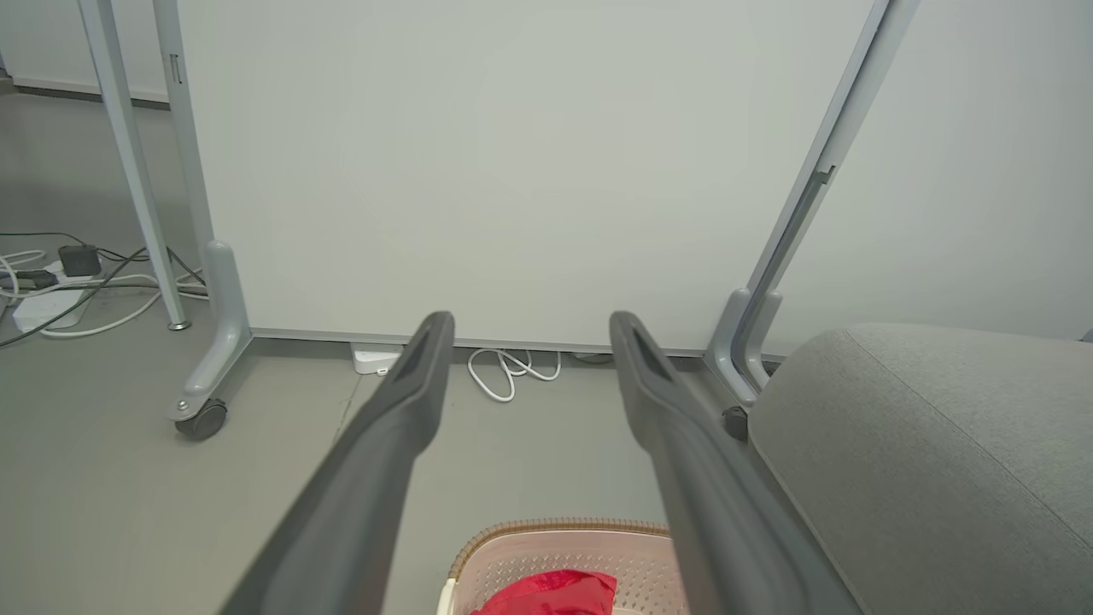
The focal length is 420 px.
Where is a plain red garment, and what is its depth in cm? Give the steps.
Location: (564, 592)
Opposite edges: (498, 592), (614, 592)
Size in pixels = 614 - 498 = 116 px
True size ≈ 11.6 cm
Depth = focal length · true size / size in pixels = 420 · 11.6 / 116 = 42.0 cm
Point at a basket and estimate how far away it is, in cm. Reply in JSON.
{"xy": [517, 549], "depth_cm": 43.7}
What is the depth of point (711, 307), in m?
0.860
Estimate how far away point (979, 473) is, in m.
0.367
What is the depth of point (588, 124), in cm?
63.4
